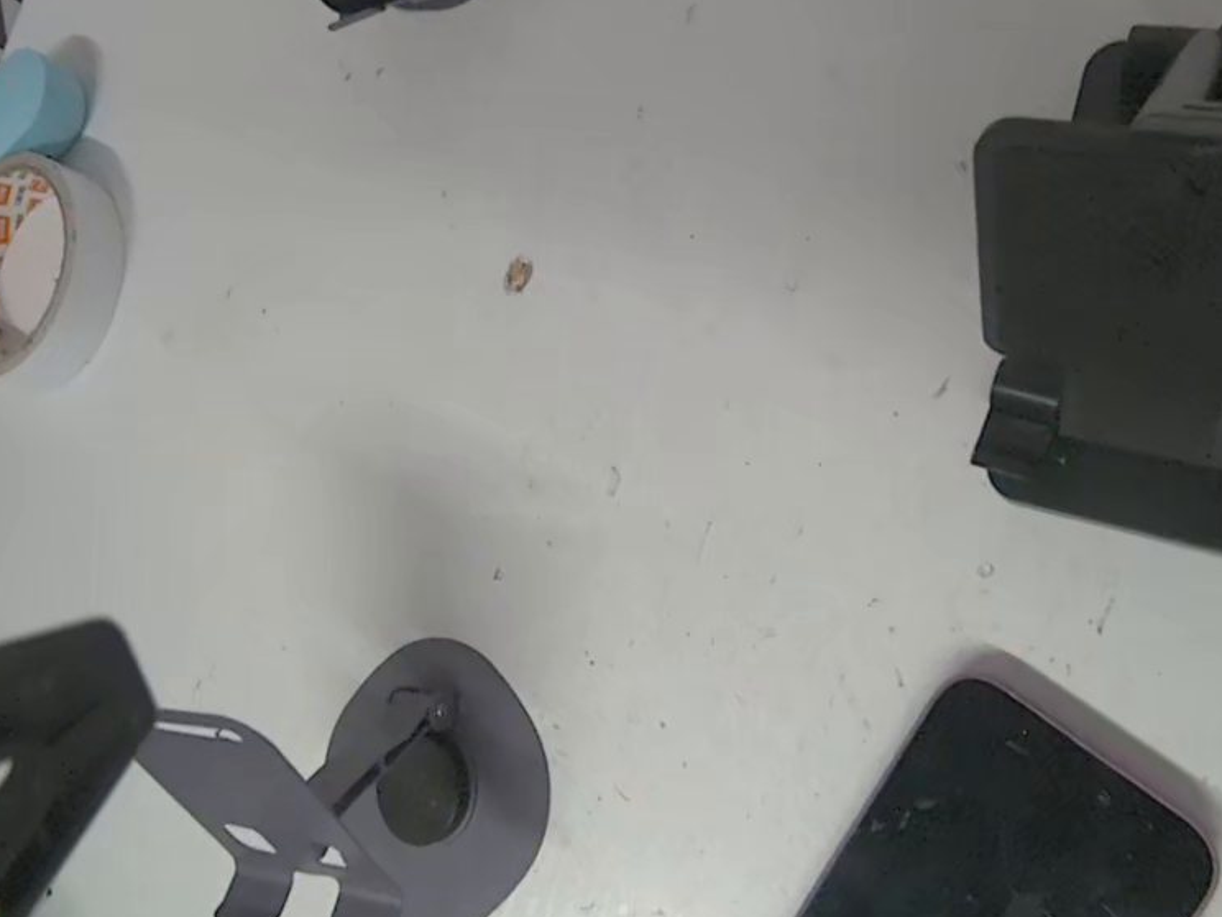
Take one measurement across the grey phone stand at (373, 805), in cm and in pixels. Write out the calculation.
True size: about 9.5 cm
Opposite edges: (223, 848), (544, 758)
Size in pixels = sqrt((544 - 223)^2 + (848 - 758)^2) = 333 px
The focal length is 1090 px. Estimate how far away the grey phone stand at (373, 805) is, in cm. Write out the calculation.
Distance = focal length * true size / size in pixels = 1090 * 9.5 / 333 = 31.1 cm
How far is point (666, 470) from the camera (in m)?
0.330
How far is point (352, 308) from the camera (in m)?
0.395
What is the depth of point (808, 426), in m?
0.312
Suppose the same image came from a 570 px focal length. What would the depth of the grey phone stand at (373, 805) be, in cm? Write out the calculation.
Distance = focal length * true size / size in pixels = 570 * 9.5 / 333 = 16.3 cm
